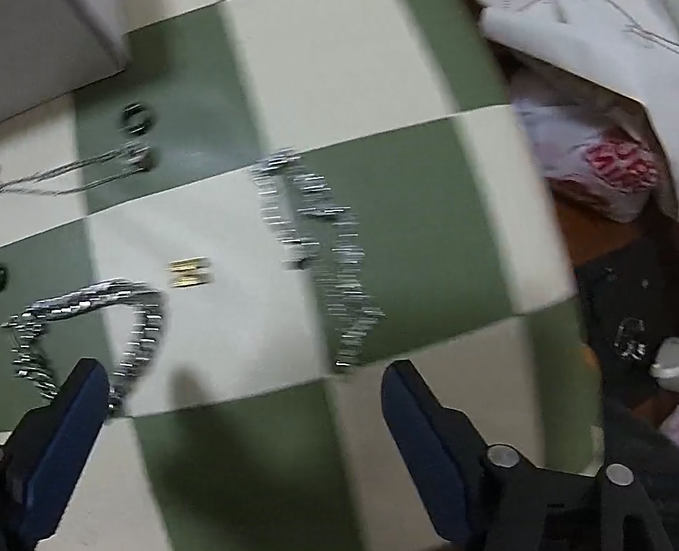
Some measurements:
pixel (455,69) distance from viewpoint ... 6.5 inches.
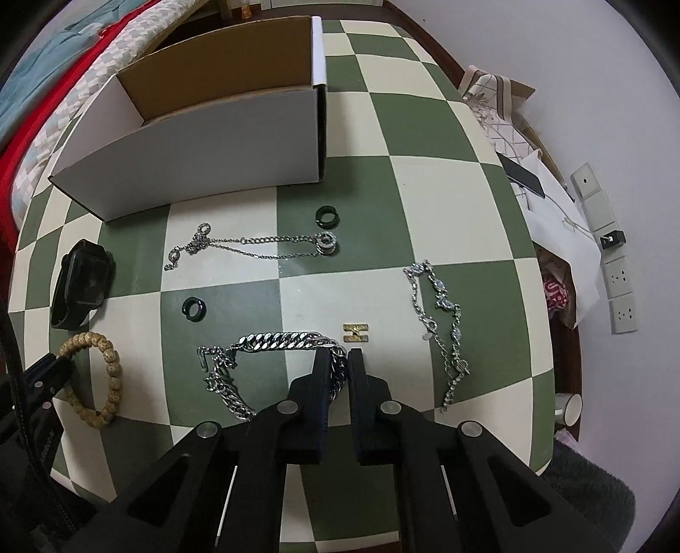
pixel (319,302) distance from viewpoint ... 5.3 inches.
